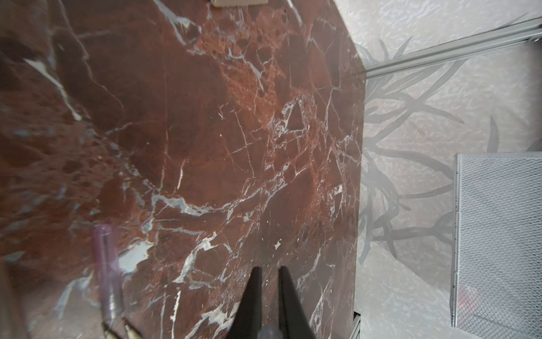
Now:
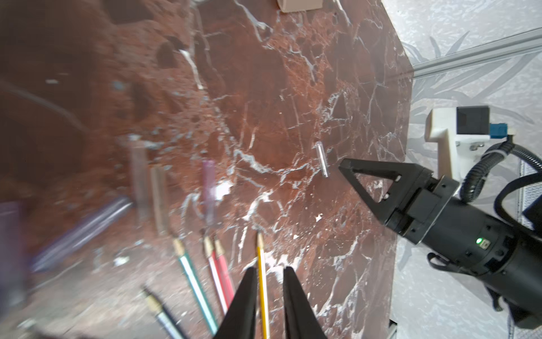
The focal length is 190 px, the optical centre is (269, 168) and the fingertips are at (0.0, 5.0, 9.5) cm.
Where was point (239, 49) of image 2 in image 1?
[148, 55]
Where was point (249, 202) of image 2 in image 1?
[182, 259]
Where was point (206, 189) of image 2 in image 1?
[103, 265]
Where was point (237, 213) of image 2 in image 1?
[164, 279]
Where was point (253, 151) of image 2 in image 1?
[183, 191]
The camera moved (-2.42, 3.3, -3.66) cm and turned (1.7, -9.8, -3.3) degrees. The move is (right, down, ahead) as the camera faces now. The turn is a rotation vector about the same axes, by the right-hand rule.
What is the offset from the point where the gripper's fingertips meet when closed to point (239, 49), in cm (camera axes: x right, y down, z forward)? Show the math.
Same point in image 1: (148, 55)
Lens distortion: small
With the camera's turn undone = (148, 55) rotated by (-1.7, 9.8, 3.3) degrees = (197, 66)
Disparity in x = 197 − 239 = -42 px
Pixels from centre = 197 − 269 = -72 px
Depth = (focal length × move right − pixels from centre × move ahead) ÷ disparity = (190 × (-2.42) − (-72) × (-3.66)) ÷ (-42) = (-459.8 − 263.52) ÷ (-42) = -723.32 ÷ (-42) = 17.2 cm
Right of the camera ≈ -2.7 cm
Down from the camera ≈ -10.2 cm
From the fingertips = (right, down, depth) − fingertips = (-2.7, -10.2, 17.2) − (0.0, 5.0, 9.5) = (-2.7, -15.2, 7.7) cm
Would the fingertips close on that exact spot? no
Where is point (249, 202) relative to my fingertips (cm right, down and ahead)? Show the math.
Same point in image 1: (182, 259)
Lens distortion: small
With the camera's turn undone = (182, 259) rotated by (-1.7, 9.8, 3.3) degrees = (213, 256)
Disparity in y = 256 − 202 = 54 px
Pixels from centre = 256 − 168 = 88 px
Depth = (focal length × move down − pixels from centre × move ahead) ÷ disparity = (190 × 3.3 − 88 × (-3.66)) ÷ 54 = (627 − (-322.08)) ÷ 54 = 949.08 ÷ 54 = 17.6 cm
Right of the camera ≈ -1.8 cm
Down from the camera ≈ 2.9 cm
From the fingertips = (right, down, depth) − fingertips = (-1.8, 2.9, 17.6) − (0.0, 5.0, 9.5) = (-1.8, -2.1, 8.1) cm
Would the fingertips close on that exact spot? no
